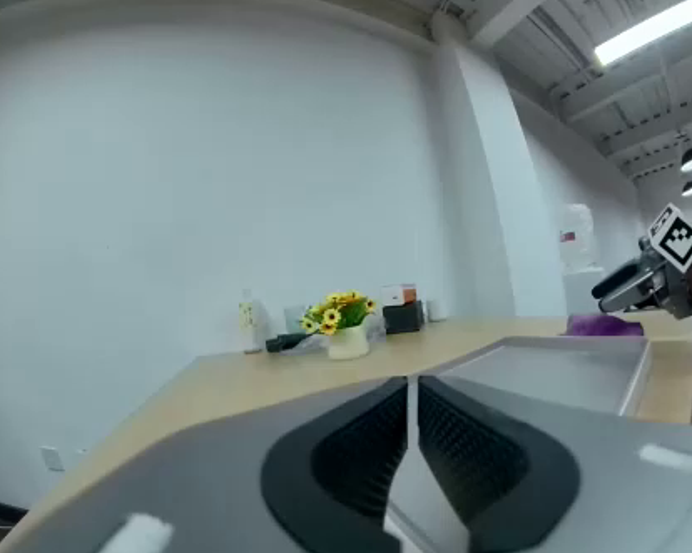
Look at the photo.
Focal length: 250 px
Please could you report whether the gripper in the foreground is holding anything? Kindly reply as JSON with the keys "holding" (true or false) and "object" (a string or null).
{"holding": false, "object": null}
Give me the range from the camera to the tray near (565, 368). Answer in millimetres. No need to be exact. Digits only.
235
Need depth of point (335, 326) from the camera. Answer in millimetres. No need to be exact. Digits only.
585
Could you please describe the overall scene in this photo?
A light wooden table stands against a plain white wall, with yellow flowers in a pale pot and several small items near the back. Dark gripper fingers are in the foreground above a grey surface, and part of another robotic device with a black-and-white square marker is at the right. A bright ceiling light is visible at the upper right.
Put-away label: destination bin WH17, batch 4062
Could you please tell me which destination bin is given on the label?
Bin WH17
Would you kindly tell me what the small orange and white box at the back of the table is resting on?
The orange and white box is on top of a black box.
